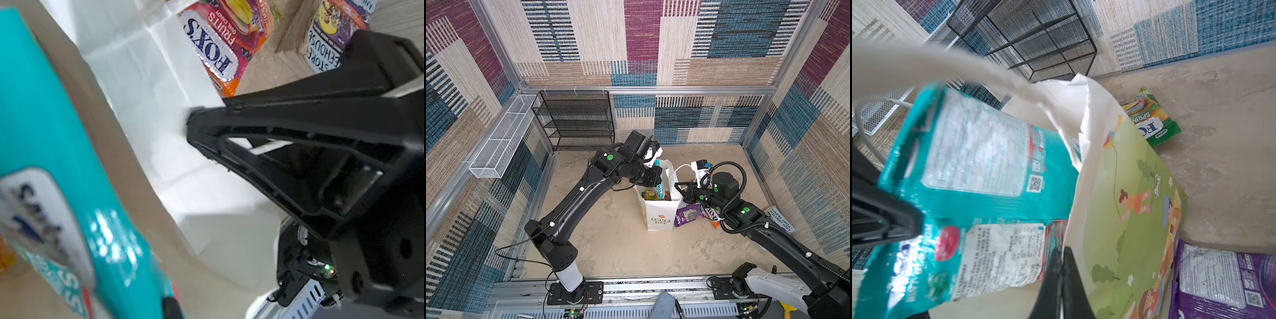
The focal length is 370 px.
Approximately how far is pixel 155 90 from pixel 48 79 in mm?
88

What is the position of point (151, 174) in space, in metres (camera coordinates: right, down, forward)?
(-0.030, 0.006, 0.175)

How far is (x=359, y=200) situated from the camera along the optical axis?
163 millimetres

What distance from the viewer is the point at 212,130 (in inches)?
6.25

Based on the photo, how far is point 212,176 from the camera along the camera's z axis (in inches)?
7.15

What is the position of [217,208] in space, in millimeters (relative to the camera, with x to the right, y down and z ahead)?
(1, 22, 191)

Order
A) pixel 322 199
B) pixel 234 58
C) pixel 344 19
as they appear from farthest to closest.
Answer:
pixel 344 19 → pixel 234 58 → pixel 322 199

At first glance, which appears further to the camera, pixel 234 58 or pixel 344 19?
pixel 344 19

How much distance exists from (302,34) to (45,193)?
0.504 m

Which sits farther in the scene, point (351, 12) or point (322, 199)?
point (351, 12)

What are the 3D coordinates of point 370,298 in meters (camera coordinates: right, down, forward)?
(0.061, 0.050, 0.167)

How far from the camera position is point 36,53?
0.064 meters

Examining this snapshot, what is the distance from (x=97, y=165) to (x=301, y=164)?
132 millimetres

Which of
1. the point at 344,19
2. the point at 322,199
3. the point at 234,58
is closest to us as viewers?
the point at 322,199

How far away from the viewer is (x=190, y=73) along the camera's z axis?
14.8 cm

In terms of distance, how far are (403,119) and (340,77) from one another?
1.17 inches

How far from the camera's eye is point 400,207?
16.0 cm

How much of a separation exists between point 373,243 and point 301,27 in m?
0.412

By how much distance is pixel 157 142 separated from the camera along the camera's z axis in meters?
0.166

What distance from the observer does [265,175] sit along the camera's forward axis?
0.561ft

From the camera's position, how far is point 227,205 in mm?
191

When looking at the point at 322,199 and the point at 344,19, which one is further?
the point at 344,19
